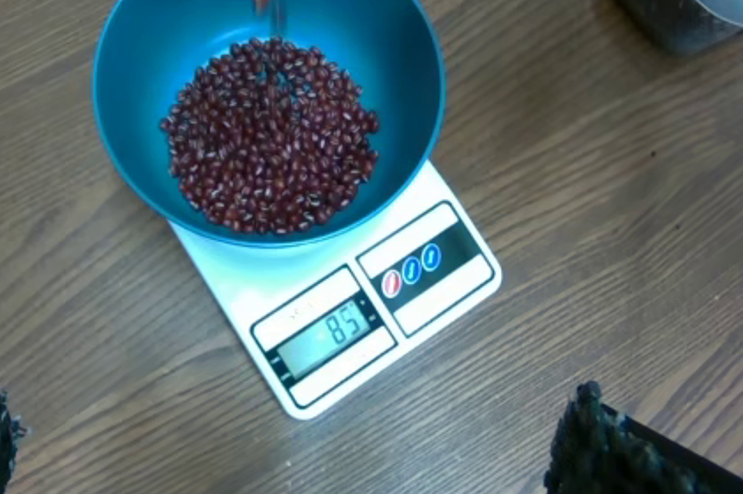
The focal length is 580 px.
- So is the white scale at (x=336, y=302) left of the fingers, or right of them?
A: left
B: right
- B
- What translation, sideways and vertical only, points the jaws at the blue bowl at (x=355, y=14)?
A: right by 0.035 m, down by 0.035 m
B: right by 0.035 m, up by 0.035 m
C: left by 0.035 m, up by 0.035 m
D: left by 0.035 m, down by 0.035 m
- B
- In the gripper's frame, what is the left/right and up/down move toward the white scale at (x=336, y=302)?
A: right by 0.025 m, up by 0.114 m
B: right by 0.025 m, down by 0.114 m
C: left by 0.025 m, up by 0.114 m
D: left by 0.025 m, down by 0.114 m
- B
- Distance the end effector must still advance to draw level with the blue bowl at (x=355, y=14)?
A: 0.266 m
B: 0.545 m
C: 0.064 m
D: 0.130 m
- A
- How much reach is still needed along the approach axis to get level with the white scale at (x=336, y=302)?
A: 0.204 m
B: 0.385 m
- A
